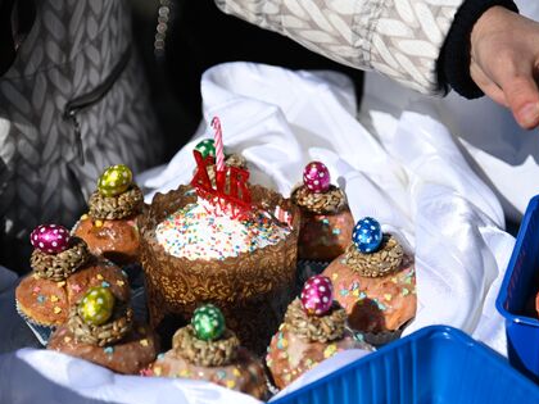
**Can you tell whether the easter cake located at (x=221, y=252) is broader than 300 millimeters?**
no

